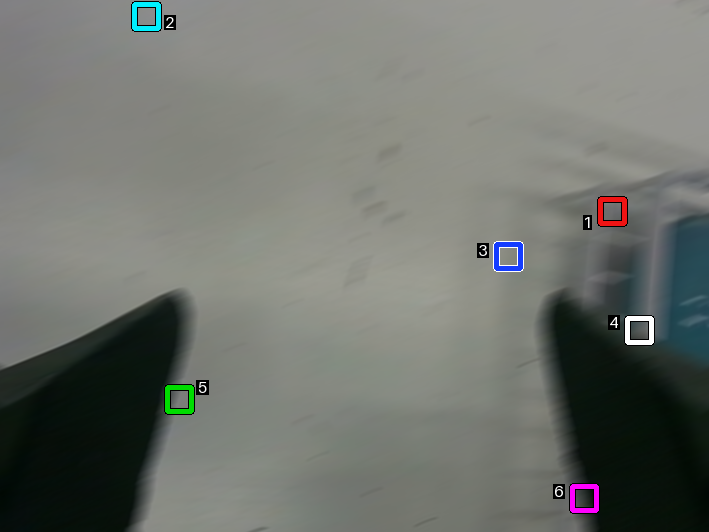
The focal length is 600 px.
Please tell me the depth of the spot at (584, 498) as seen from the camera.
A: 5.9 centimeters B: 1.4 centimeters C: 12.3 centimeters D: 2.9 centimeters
C
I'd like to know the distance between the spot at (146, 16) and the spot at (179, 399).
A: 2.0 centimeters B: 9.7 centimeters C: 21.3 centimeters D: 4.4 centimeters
C
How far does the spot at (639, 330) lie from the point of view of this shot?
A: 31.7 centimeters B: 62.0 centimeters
A
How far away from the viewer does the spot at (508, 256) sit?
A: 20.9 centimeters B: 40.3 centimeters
B
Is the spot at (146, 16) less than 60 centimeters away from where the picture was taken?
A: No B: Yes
B
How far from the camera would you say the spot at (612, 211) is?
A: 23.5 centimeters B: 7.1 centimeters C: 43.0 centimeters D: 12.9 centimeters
C
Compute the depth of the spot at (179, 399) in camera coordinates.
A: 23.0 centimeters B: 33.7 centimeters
B
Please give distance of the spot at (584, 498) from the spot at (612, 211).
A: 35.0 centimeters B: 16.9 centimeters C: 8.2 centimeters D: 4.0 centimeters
A
